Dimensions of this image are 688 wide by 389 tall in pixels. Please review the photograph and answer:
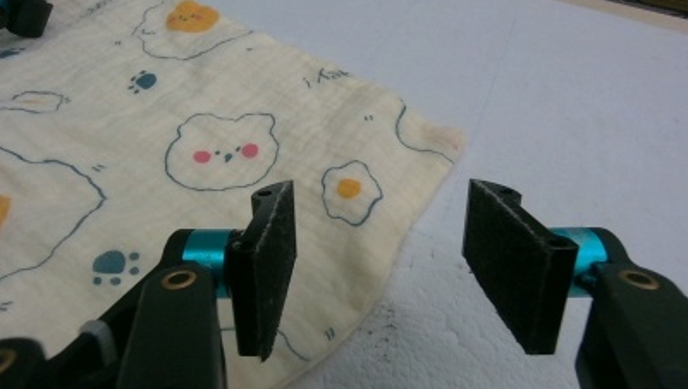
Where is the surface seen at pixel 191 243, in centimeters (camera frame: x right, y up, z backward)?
(-3.2, -1.0, -7.8)

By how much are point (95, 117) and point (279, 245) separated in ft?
0.51

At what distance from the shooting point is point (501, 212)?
8.5cm

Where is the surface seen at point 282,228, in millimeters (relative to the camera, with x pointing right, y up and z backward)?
(-15, -8, -90)

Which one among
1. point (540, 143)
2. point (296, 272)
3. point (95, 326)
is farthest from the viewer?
point (540, 143)

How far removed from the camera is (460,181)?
0.564ft

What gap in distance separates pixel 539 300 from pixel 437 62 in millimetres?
187

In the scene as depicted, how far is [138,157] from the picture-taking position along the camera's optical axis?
17.1 cm

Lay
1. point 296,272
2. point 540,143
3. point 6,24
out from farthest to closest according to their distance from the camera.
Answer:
1. point 6,24
2. point 540,143
3. point 296,272

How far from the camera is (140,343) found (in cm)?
5.1

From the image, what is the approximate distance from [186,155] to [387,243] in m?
0.10

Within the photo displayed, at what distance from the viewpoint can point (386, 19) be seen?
0.839 feet

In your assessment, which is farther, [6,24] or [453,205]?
[6,24]

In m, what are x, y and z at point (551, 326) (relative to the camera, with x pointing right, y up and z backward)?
(0.040, -0.026, -0.072)

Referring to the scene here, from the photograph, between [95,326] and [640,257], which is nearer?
[95,326]

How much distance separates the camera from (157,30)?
235mm

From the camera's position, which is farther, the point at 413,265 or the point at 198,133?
the point at 198,133

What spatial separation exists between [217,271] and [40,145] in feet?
0.52

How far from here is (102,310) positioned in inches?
5.04

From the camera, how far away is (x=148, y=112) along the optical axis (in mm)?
189

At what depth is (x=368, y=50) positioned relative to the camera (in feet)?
0.76

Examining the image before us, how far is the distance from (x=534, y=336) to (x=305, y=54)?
0.20 meters

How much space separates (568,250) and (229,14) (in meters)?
0.25
